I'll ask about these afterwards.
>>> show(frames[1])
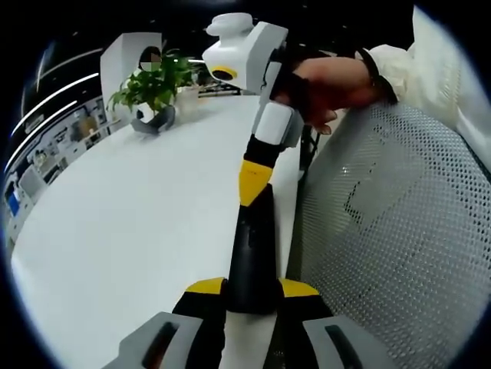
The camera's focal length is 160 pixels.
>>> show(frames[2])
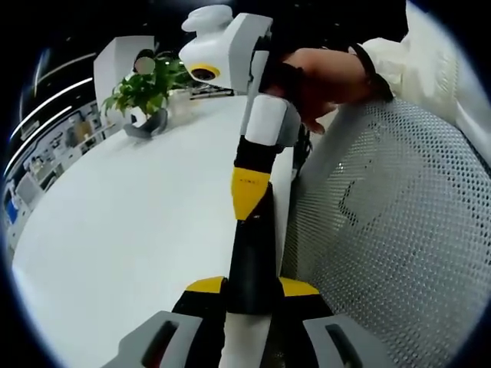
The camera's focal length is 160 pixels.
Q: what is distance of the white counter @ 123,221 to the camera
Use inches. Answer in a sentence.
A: In this image, the depth of the white counter @ 123,221 is roughly 6.6 inches.
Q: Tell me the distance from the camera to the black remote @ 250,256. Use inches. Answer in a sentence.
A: Along the camera's viewing axis, the black remote @ 250,256 is 4.7 inches out.
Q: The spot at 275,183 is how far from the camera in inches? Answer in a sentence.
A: By my estimate, the spot at 275,183 is 8.7 inches from the camera.
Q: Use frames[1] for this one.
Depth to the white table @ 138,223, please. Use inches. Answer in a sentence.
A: The camera depth at the white table @ 138,223 is 6.5 inches.
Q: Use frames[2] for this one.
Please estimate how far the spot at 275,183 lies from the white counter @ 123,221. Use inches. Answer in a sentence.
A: As the crow flies, the spot at 275,183 to the white counter @ 123,221 is 8.8 inches.
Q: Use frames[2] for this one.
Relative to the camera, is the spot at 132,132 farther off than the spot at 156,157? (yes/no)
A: Yes.
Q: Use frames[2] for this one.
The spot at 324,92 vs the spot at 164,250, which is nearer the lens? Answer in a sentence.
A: The nearer to the camera, of the spot at 324,92 and the spot at 164,250, is the spot at 324,92.
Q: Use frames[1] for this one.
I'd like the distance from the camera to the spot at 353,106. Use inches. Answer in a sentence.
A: The camera depth at the spot at 353,106 is 5.2 inches.
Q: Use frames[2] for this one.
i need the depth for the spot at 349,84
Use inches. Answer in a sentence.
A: The spot at 349,84 appears at a camera distance of 3.8 inches.
